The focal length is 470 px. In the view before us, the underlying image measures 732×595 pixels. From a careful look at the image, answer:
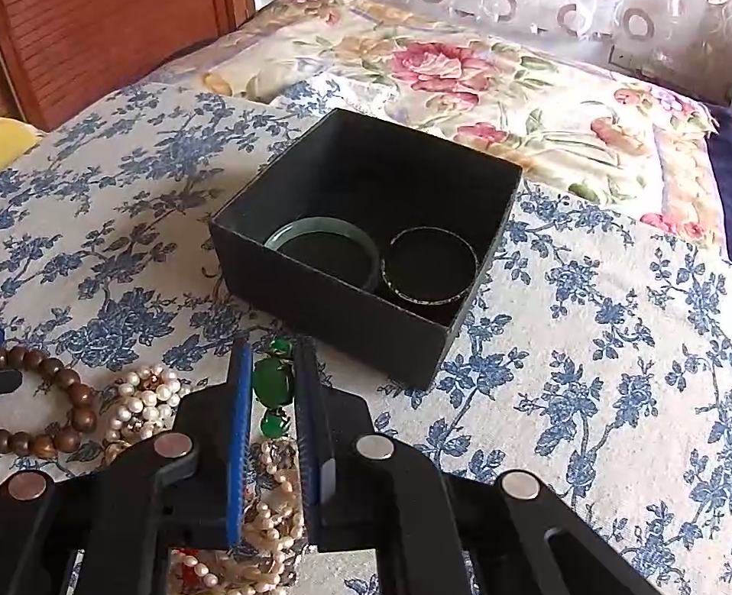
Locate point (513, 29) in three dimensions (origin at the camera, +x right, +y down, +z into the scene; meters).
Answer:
(0.695, -1.117, 1.741)

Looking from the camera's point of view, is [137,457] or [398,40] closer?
[137,457]

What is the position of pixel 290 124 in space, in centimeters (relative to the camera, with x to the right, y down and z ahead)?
(-6.1, -14.6, 37.4)

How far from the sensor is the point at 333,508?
75 millimetres

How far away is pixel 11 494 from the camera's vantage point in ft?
0.185

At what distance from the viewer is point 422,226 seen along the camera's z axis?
29.5cm

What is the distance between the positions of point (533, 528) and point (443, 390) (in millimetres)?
169

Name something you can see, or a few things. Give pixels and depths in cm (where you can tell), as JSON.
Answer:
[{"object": "green bangle", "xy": [325, 244]}, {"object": "green-stone necklace", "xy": [273, 381]}, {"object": "dark bangle", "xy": [432, 263]}, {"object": "open black box", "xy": [367, 251], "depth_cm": 28.1}]

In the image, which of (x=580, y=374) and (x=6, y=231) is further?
(x=6, y=231)

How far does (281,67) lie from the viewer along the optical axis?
0.975 meters

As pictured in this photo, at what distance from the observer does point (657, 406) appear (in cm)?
22.8

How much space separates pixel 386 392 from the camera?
0.767ft

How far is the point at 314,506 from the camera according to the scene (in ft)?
0.248

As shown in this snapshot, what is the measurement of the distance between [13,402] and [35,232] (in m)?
0.146

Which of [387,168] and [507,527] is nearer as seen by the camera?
[507,527]

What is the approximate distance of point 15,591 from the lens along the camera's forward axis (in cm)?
4.1

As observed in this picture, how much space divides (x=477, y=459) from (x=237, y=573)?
118 mm

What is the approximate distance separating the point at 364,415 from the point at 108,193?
0.311 meters
